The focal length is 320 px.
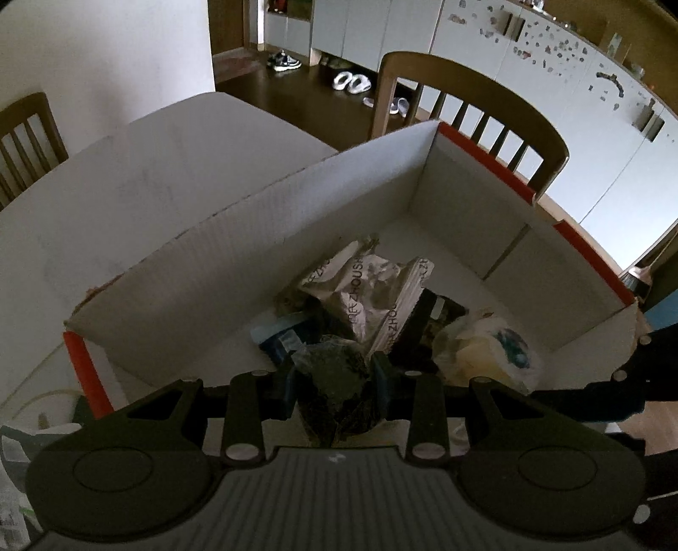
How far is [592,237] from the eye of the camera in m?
1.345

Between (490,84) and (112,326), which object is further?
(490,84)

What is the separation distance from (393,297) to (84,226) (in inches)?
12.83

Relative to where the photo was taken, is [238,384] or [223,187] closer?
[238,384]

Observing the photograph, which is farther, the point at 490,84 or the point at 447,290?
the point at 490,84

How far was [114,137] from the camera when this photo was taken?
33.2 centimetres

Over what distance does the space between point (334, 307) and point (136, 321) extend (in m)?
0.117

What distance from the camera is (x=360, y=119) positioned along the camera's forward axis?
1709 mm

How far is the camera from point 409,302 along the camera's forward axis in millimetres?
213

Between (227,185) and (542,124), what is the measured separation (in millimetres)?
588

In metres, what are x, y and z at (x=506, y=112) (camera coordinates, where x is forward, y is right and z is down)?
(0.527, 0.345, -0.358)

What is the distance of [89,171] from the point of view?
0.967 ft

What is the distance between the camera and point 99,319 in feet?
0.379

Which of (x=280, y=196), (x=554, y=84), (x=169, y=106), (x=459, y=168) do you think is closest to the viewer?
(x=280, y=196)

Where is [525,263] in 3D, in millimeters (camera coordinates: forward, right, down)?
(222, 147, -15)

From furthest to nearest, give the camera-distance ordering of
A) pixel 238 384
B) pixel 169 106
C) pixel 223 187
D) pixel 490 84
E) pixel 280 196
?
pixel 490 84
pixel 169 106
pixel 223 187
pixel 280 196
pixel 238 384

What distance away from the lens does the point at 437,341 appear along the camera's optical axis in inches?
8.07

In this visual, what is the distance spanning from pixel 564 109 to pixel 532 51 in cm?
32.5

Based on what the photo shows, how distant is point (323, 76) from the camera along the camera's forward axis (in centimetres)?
198.5

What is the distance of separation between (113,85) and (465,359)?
1.154 metres

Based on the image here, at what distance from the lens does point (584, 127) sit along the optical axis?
41.46 inches

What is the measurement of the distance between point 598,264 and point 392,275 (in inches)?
6.17

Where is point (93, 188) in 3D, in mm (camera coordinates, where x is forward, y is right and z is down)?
(281, -304, -114)
